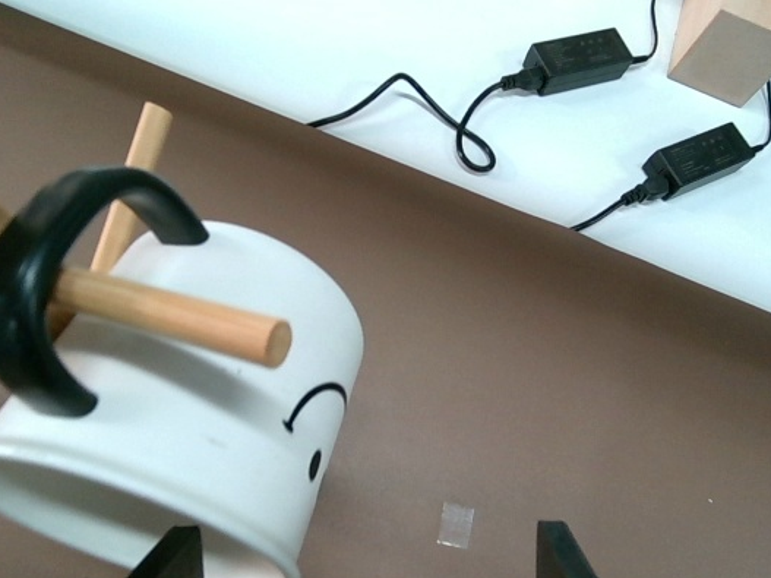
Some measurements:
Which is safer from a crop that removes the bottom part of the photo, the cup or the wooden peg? the wooden peg
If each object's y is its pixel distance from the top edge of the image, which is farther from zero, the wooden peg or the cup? the cup
